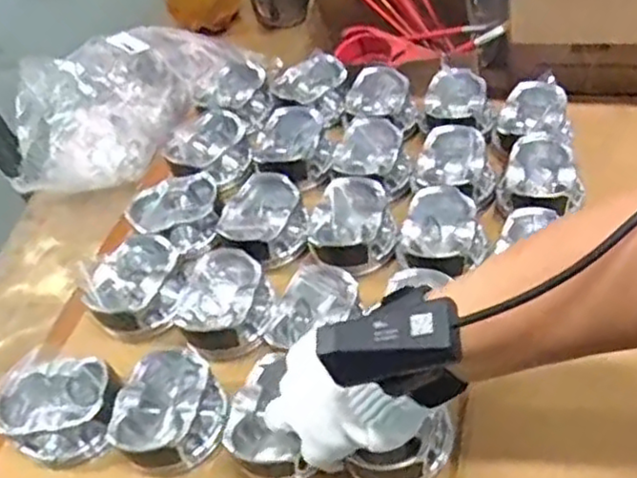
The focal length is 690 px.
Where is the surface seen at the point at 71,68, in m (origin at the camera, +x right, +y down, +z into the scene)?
(-0.264, -0.186, 0.826)

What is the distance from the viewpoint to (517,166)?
0.60 meters

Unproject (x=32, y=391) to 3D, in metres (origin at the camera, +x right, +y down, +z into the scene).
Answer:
(-0.211, 0.116, 0.566)

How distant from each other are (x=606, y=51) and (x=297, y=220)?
0.41 m

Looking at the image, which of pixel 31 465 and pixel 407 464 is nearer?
pixel 407 464

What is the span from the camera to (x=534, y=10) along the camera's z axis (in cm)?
73.5

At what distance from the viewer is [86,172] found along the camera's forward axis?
853 mm

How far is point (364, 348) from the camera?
340 millimetres

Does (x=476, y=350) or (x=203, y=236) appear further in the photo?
(x=203, y=236)

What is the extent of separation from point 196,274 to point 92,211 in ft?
1.02

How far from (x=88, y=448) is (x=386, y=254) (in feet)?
0.89

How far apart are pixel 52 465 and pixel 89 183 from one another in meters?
0.39

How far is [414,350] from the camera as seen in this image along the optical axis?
13.09 inches

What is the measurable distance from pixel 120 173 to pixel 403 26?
389 millimetres

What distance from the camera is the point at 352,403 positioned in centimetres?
40.4

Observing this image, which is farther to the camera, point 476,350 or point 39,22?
point 39,22

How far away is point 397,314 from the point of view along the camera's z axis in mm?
345

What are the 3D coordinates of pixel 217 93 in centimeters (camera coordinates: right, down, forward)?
(-10.3, -15.6, 77.9)

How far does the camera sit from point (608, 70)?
78.9 centimetres

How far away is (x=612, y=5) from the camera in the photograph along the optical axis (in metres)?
0.70

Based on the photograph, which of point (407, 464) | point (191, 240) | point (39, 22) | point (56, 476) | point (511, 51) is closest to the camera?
point (407, 464)

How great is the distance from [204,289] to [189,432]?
0.425 feet

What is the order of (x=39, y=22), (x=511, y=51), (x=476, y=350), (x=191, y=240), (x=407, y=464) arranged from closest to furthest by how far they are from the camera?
1. (x=476, y=350)
2. (x=407, y=464)
3. (x=191, y=240)
4. (x=511, y=51)
5. (x=39, y=22)
